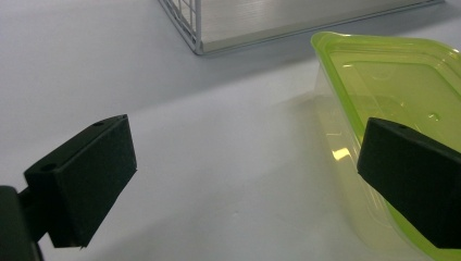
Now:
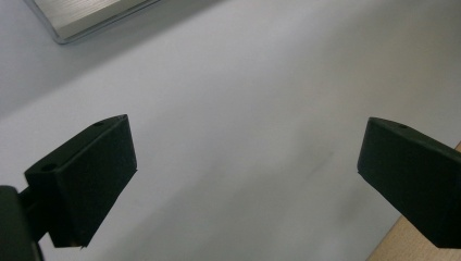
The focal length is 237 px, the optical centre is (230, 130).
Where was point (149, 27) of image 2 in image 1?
[273, 60]
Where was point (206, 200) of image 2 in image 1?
[335, 229]
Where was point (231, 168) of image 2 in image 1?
[355, 205]
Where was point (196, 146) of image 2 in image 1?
[322, 177]
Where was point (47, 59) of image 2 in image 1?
[186, 65]
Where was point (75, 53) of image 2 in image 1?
[210, 66]
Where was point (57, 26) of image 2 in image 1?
[203, 41]
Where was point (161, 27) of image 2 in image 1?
[283, 63]
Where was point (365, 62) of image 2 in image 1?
out of view
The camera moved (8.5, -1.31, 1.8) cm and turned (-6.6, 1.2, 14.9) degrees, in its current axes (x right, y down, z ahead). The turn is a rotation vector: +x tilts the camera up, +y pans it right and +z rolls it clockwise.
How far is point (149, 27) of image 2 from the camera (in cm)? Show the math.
Match in image 1: (273, 60)
Lens distortion: small
With the camera's turn undone = (273, 60) rotated by (6.6, -1.2, -14.9) degrees = (246, 21)
Parallax in x = 246 - 149 = 97 px
Pixels from centre = 246 - 230 = 16 px
Depth = (focal length * move right - pixels from centre * move ahead) / parallax = (237 * 8.5 - 16 * 1.8) / 97 = (2014.5 - 28.8) / 97 = 1985.7 / 97 = 20.5 cm
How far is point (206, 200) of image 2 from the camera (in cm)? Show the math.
Match in image 1: (335, 229)
Lens distortion: small
With the camera's turn undone = (335, 229) rotated by (6.6, -1.2, -14.9) degrees = (343, 170)
Parallax in x = 343 - 206 = 137 px
Pixels from centre = 343 - 230 = 113 px
Depth = (focal length * move right - pixels from centre * move ahead) / parallax = (237 * 8.5 - 113 * 1.8) / 137 = (2014.5 - 203.4) / 137 = 1811.1 / 137 = 13.2 cm
